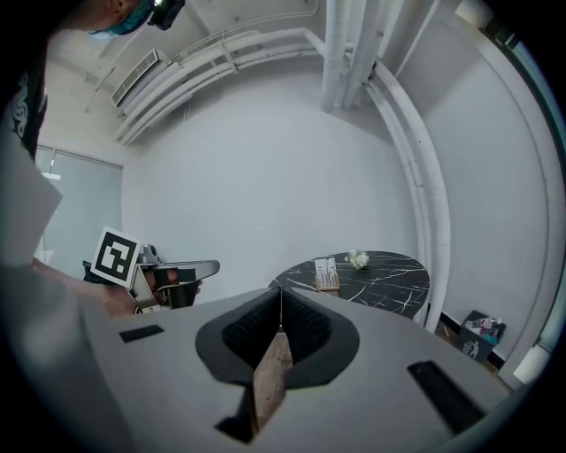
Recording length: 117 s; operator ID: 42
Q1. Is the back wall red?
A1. No, it's white.

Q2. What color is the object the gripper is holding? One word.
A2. Brown

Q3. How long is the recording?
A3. 117 seconds

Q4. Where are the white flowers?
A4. The white flowers are on the round black marbled table.

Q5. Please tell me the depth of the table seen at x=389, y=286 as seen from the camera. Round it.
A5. 15 inches

